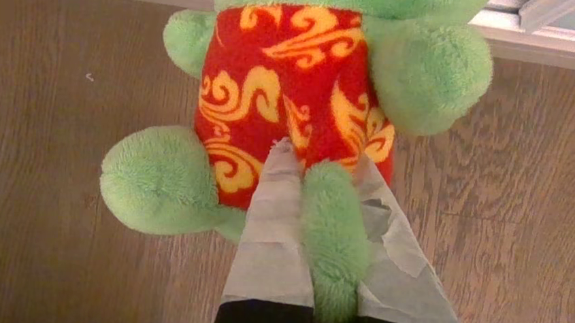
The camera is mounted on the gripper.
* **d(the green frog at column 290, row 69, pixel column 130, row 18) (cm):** 53.1
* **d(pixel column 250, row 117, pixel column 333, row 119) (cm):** 2.6
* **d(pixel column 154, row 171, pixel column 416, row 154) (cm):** 52.4
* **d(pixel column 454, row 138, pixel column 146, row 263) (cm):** 45.3
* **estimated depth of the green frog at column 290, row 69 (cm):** 13.1
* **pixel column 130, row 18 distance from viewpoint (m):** 0.589
